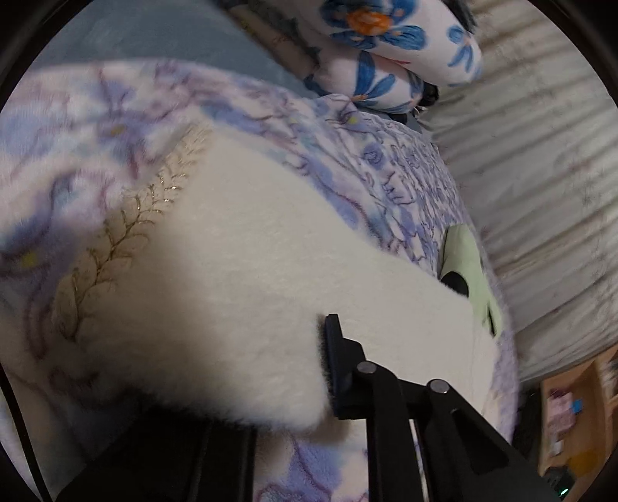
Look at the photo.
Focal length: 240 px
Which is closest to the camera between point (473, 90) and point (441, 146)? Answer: Point (473, 90).
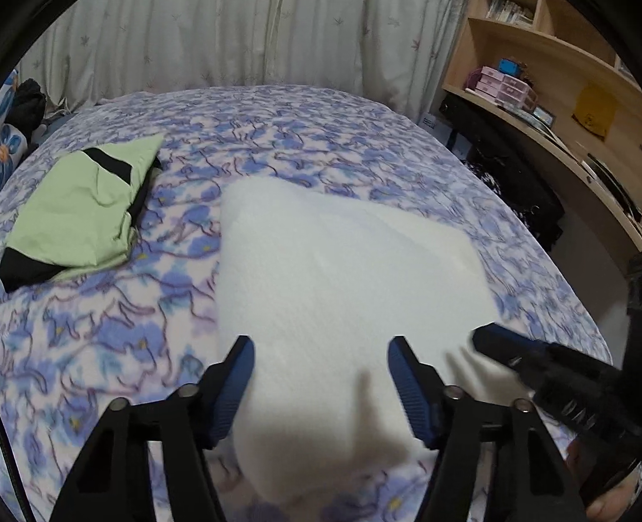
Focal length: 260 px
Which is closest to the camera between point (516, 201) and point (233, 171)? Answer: Point (233, 171).
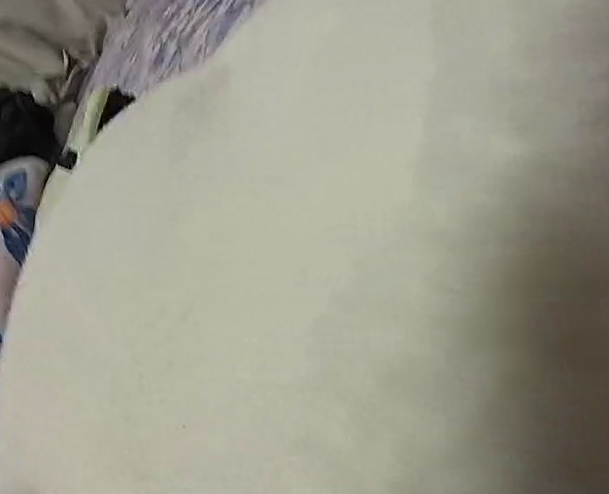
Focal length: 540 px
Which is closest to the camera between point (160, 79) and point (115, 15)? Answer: Point (160, 79).
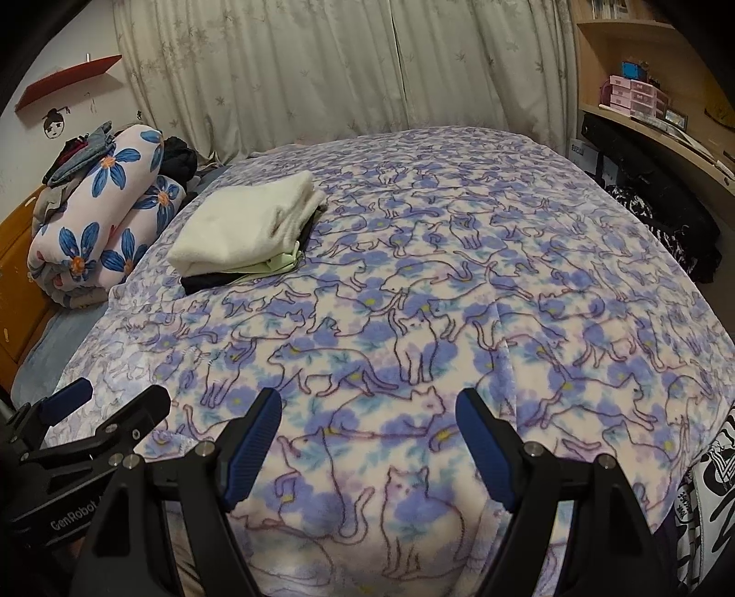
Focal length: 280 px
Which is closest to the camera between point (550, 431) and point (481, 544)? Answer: Point (481, 544).
